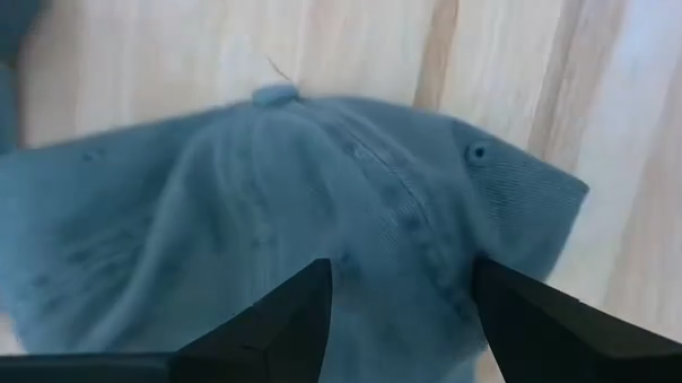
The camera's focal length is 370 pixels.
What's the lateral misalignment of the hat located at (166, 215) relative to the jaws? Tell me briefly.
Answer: Estimate: 87 mm to the left.
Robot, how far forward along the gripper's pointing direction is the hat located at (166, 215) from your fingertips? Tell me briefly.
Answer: About 34 mm, forward only.
